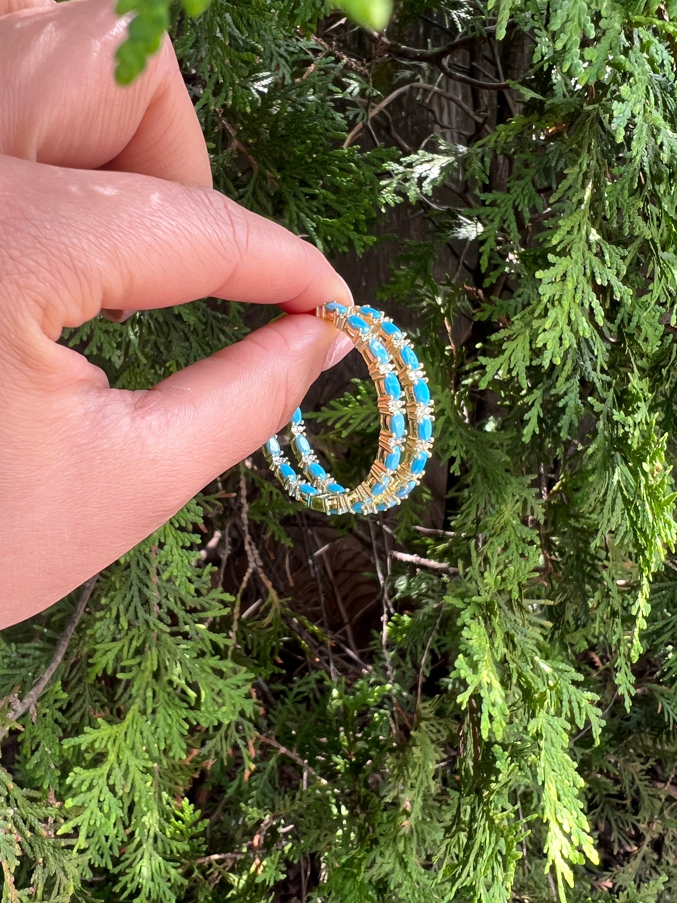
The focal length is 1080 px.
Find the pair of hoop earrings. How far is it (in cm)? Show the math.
Location: (395, 422)
Endpoints: (339, 513), (393, 323)
Size in the image = √((393 - 339)² + (513 - 323)²) = 198 px
True size ≈ 3.5 cm
Depth = focal length · true size / size in the image = 1080 · 3.5 / 198 = 19.1 cm
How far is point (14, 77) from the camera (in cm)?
14.9
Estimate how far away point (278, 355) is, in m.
0.17
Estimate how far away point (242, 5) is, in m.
0.21
